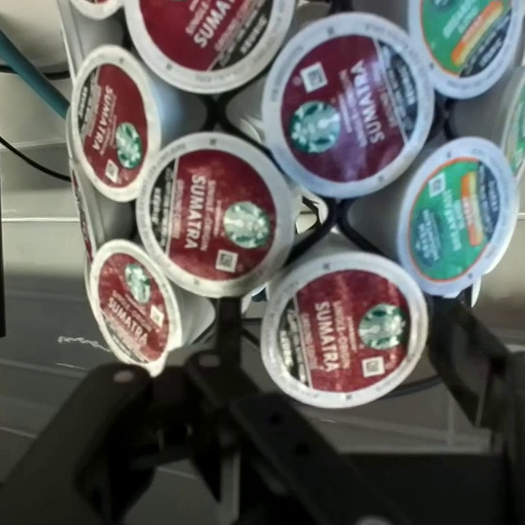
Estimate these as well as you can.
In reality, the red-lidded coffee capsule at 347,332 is 5 centimetres wide.
